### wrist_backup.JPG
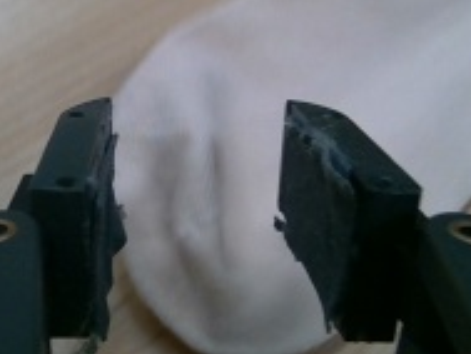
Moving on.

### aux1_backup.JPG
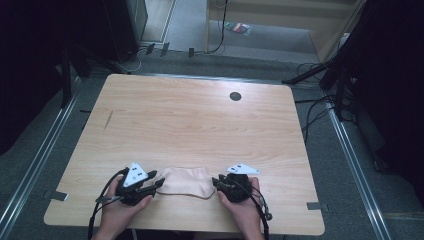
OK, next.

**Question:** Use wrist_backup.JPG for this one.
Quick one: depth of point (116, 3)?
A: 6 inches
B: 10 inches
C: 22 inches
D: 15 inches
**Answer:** A

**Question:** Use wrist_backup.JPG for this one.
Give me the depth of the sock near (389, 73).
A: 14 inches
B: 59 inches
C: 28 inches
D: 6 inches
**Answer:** D

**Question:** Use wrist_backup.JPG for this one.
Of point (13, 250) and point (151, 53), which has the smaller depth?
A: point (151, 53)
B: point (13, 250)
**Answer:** B

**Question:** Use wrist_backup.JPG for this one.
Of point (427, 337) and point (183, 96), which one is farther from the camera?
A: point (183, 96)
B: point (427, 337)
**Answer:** A

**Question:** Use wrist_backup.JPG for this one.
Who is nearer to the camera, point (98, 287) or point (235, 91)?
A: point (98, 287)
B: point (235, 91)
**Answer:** A

